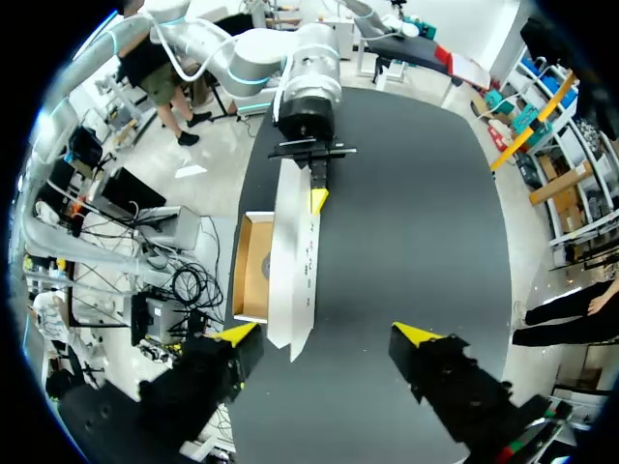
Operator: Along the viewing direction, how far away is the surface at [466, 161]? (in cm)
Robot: The distance from the camera to the surface at [466, 161] is 44.8 centimeters.
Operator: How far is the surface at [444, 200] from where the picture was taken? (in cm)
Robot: In this image, the depth of the surface at [444, 200] is roughly 41.6 centimeters.
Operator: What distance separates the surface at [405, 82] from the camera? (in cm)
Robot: As far as I can tell, the surface at [405, 82] is 156.0 centimeters from the camera.
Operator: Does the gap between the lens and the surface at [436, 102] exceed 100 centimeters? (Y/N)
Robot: Y.
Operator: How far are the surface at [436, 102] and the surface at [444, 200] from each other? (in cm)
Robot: Measured in 3D, the distance from the surface at [436, 102] to the surface at [444, 200] is 200.0 centimeters.
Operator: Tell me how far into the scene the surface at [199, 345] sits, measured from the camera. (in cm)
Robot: The scene depth at the surface at [199, 345] is 6.5 centimeters.
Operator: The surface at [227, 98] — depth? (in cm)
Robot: In camera coordinates, the surface at [227, 98] has a depth of 158.1 centimeters.
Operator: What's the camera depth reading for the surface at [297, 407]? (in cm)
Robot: The depth of the surface at [297, 407] is 31.3 centimeters.
